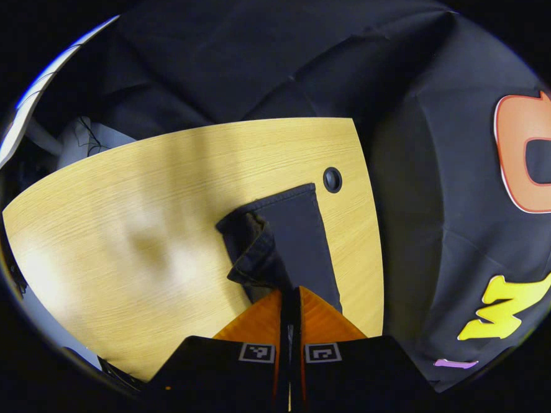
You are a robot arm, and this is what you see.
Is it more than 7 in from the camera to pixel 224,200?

Yes.

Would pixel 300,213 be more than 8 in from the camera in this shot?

Yes.

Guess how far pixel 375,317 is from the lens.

19.4 in.

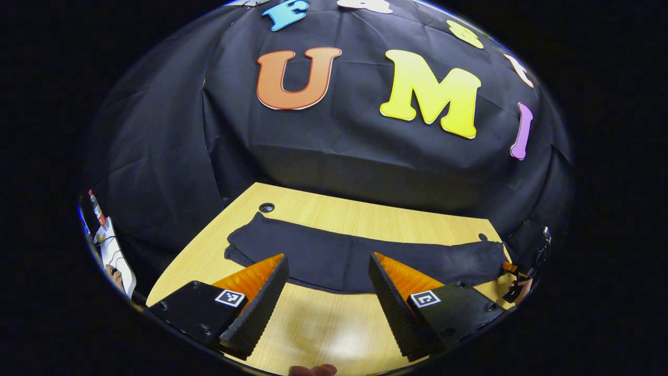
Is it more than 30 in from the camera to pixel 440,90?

No.

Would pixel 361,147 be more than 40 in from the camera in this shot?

No.

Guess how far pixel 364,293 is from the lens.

12.1 in.

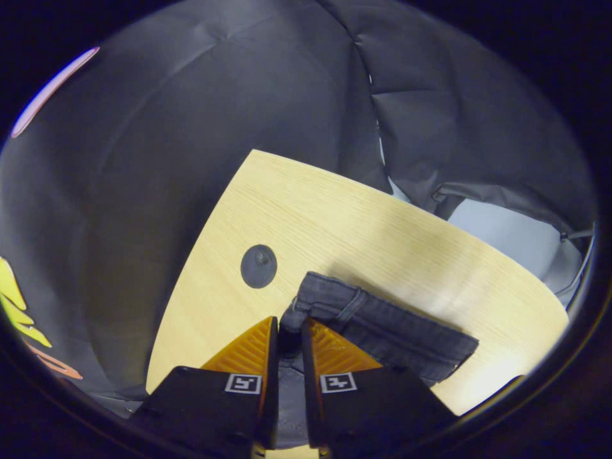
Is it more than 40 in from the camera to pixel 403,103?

No.

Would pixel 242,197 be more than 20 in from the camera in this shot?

No.

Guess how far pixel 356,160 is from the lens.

23.9 in.

